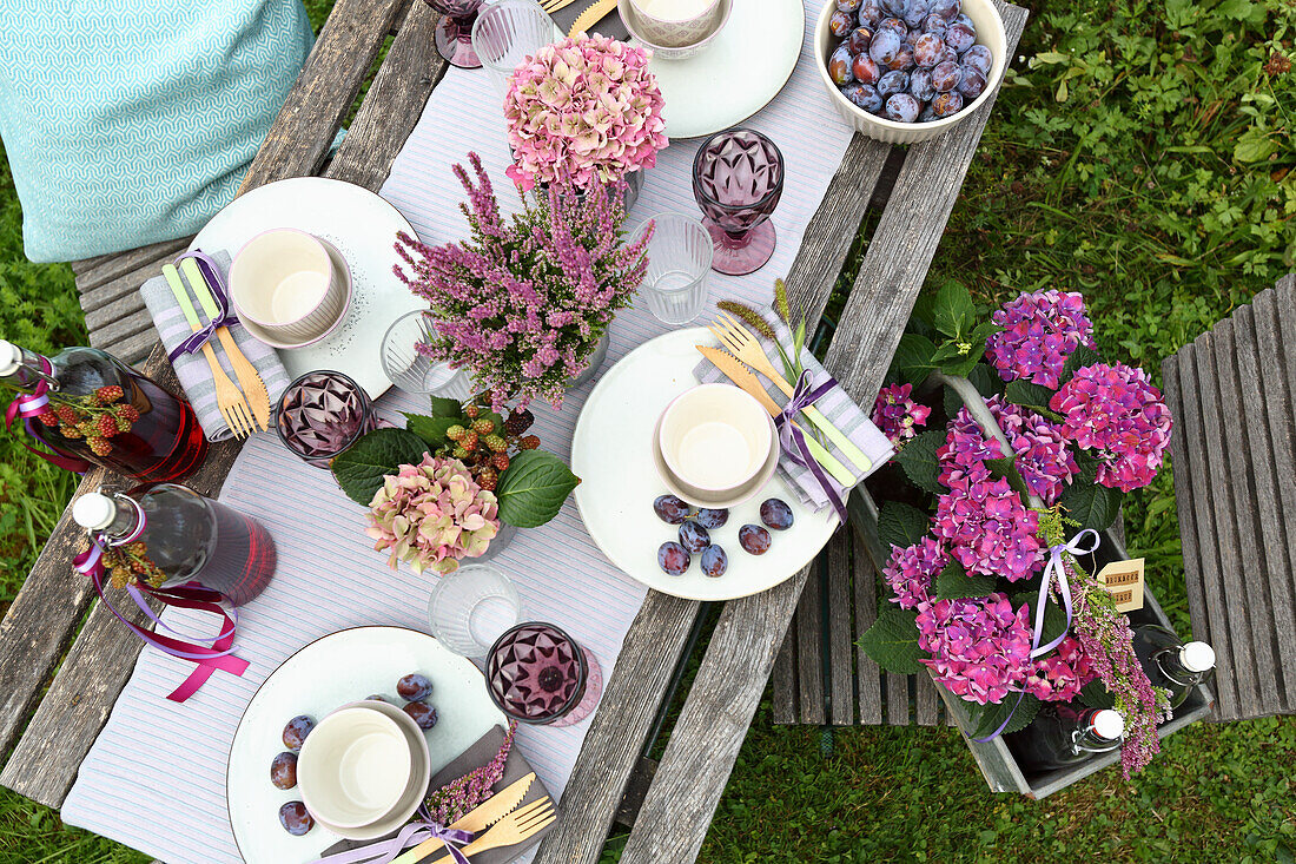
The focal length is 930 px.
Operator: Grasp planning: width of the striped linen napkin near (828, 409)? Use millimeters.
Robot: 95
Operator: Width of the white table runner near (328, 539) please. Use millimeters.
Robot: 425
Operator: Depth to the white table runner near (328, 539), please. Use millimeters.
Robot: 961
Operator: How long is the striped linen napkin near (828, 409) at its longest point? Use millimeters.
Robot: 181
Operator: What's the camera depth reading for the striped linen napkin near (828, 409)? Use millimeters.
Robot: 923
